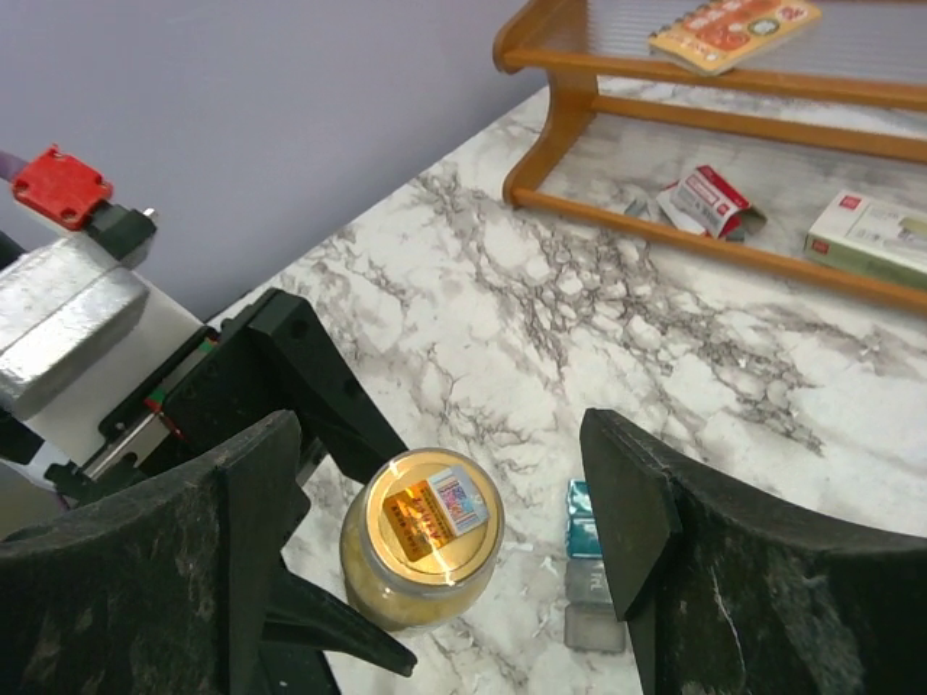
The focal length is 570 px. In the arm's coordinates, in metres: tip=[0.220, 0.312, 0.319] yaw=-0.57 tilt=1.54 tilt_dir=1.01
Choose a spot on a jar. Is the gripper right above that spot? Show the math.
Jar: at (423, 527)
Where the gripper would land: (582, 641)
Gap right in the image: about -0.010 m
Gap up in the image: about -0.022 m, ignoring height (the point only appears above the landing spot because of the viewpoint)
Image right, in the arm's axes = (cos(yaw), sin(yaw)) = (cos(-0.57), sin(-0.57)) = (0.842, -0.540)
Image up, in the arm's axes = (-sin(yaw), cos(yaw)) = (0.540, 0.842)
Move = gap right * image right + gap up * image up = -0.010 * (0.842, -0.540) + (-0.022) * (0.540, 0.842) = (-0.020, -0.013) m
New position = tip + move = (0.220, 0.312) + (-0.020, -0.013) = (0.200, 0.299) m
Distance to move = sqrt((-0.020)^2 + (-0.013)^2) = 0.024 m
Lined up (within 0.02 m)? 0.024 >= 0.02, so no
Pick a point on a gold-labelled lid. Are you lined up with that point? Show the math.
Gold-labelled lid: at (452, 558)
Where the gripper would land: (582, 641)
Gap right in the image: about -0.003 m
Gap up in the image: about -0.029 m, ignoring height (the point only appears above the landing spot because of the viewpoint)
Image right, in the arm's axes = (cos(yaw), sin(yaw)) = (cos(-0.57), sin(-0.57)) = (0.842, -0.540)
Image up, in the arm's axes = (-sin(yaw), cos(yaw)) = (0.540, 0.842)
Move = gap right * image right + gap up * image up = -0.003 * (0.842, -0.540) + (-0.029) * (0.540, 0.842) = (-0.018, -0.023) m
New position = tip + move = (0.220, 0.312) + (-0.018, -0.023) = (0.202, 0.289) m
Distance to move = sqrt((-0.018)^2 + (-0.023)^2) = 0.029 m
Lined up (within 0.02 m)? 0.029 >= 0.02, so no
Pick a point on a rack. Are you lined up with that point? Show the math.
Rack: at (863, 54)
Where the gripper would land: (582, 641)
Gap right in the image: about 0.264 m
Gap up in the image: about 0.325 m
Image right, in the arm's axes = (cos(yaw), sin(yaw)) = (cos(-0.57), sin(-0.57)) = (0.842, -0.540)
Image up, in the arm's axes = (-sin(yaw), cos(yaw)) = (0.540, 0.842)
Move = gap right * image right + gap up * image up = 0.264 * (0.842, -0.540) + 0.325 * (0.540, 0.842) = (0.398, 0.131) m
New position = tip + move = (0.220, 0.312) + (0.398, 0.131) = (0.618, 0.443) m
Distance to move = sqrt(0.398^2 + 0.131^2) = 0.419 m
Lined up (within 0.02 m)? 0.419 >= 0.02, so no
